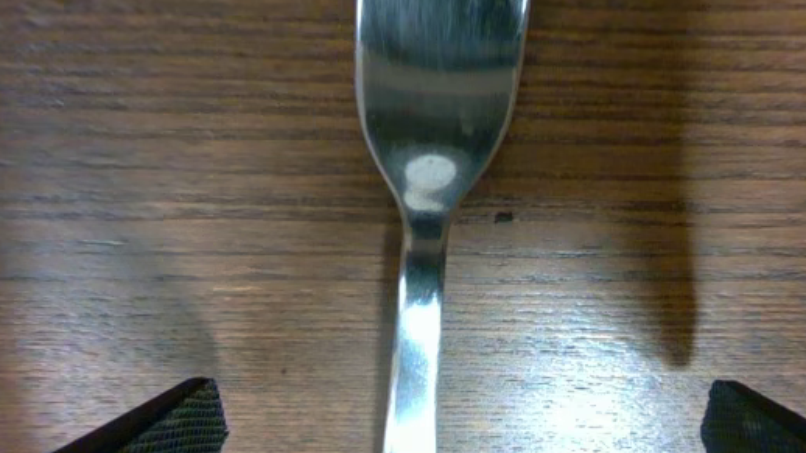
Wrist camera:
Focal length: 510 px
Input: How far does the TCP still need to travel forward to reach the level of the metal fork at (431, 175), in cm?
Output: 0.7
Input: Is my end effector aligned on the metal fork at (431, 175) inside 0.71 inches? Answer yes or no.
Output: No.
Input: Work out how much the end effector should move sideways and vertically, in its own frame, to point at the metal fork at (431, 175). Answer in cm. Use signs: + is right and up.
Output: -0.4, 4.3
